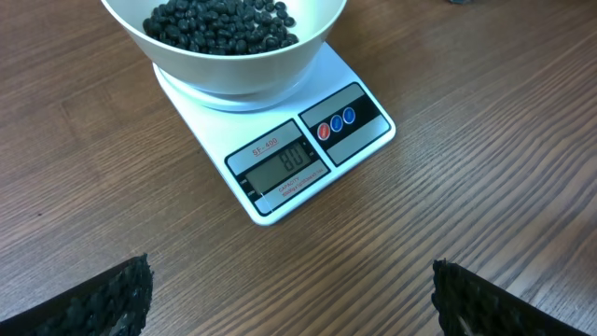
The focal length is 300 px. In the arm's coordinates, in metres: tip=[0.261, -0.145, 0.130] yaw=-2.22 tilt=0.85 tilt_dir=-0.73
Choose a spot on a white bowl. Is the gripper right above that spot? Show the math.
White bowl: pixel (225, 75)
Spot straight below the gripper: (279, 286)
Error right in the image ≈ -0.040 m
Error up in the image ≈ 0.119 m
Image right, in the arm's axes = (cos(yaw), sin(yaw)) = (cos(-2.22), sin(-2.22)) = (-0.605, -0.797)
Image up, in the arm's axes = (-sin(yaw), cos(yaw)) = (0.797, -0.605)
Move = error right × image right + error up × image up = -0.040 × (-0.605, -0.797) + 0.119 × (0.797, -0.605) = (0.119, -0.040) m
Goal = tip + move = (0.261, -0.145) + (0.119, -0.040) = (0.380, -0.185) m
Length of the move = √(0.119² + (-0.040)²) = 0.126 m
Lined up (within 0.02 m)? 0.126 ≥ 0.02, so no
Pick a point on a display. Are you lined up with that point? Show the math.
Display: pixel (283, 166)
Spot straight below the gripper: (279, 286)
Error right in the image ≈ -0.001 m
Error up in the image ≈ 0.089 m
Image right, in the arm's axes = (cos(yaw), sin(yaw)) = (cos(-2.22), sin(-2.22)) = (-0.605, -0.797)
Image up, in the arm's axes = (-sin(yaw), cos(yaw)) = (0.797, -0.605)
Move = error right × image right + error up × image up = -0.001 × (-0.605, -0.797) + 0.089 × (0.797, -0.605) = (0.072, -0.053) m
Goal = tip + move = (0.261, -0.145) + (0.072, -0.053) = (0.333, -0.198) m
Length of the move = √(0.072² + (-0.053)²) = 0.089 m
Lined up (within 0.02 m)? 0.089 ≥ 0.02, so no
